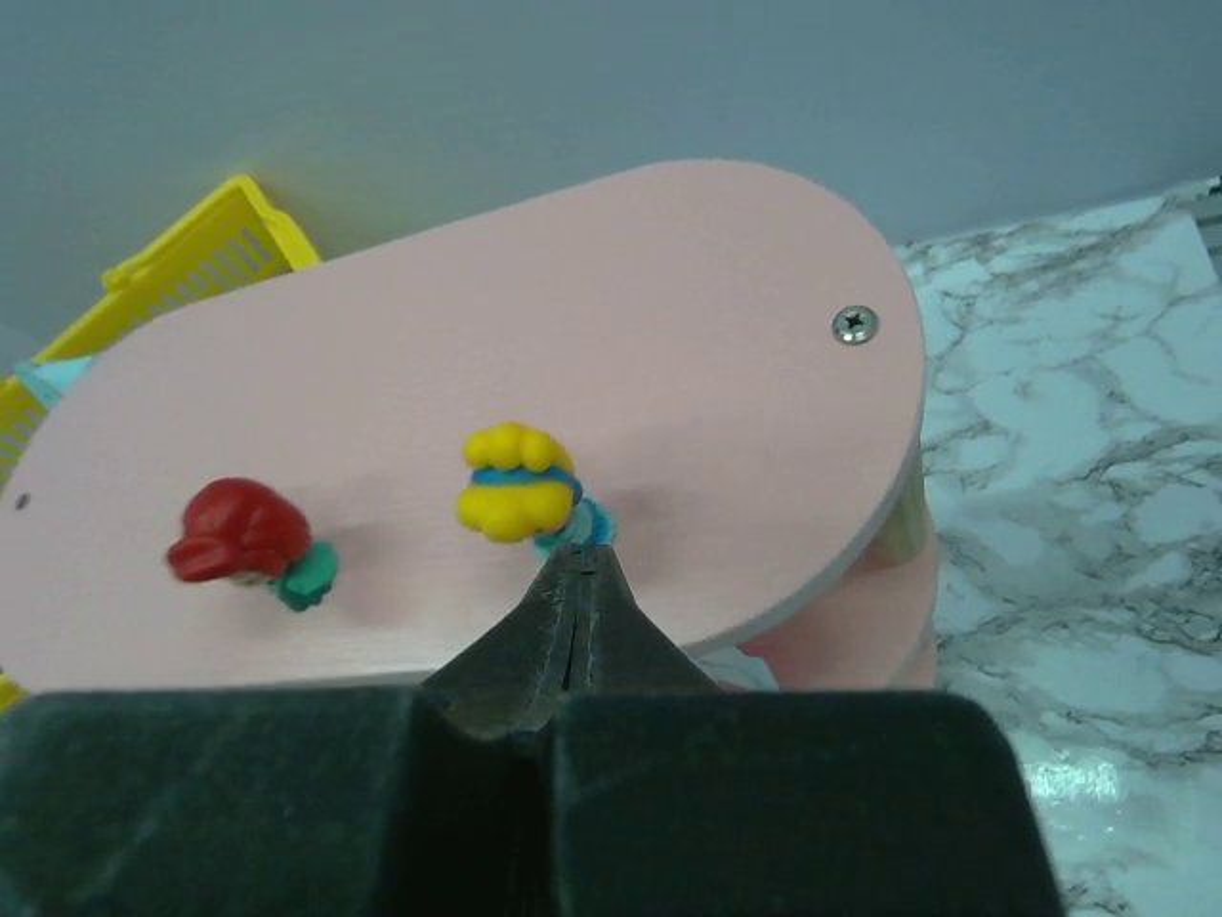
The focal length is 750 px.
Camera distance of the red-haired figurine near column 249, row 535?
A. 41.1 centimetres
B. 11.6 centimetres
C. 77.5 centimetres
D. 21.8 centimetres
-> D.
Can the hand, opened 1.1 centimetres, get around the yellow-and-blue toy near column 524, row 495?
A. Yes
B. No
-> B.
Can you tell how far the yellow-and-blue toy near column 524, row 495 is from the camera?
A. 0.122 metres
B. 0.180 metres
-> B.
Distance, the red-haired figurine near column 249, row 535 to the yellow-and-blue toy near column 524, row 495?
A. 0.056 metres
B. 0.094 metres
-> B.
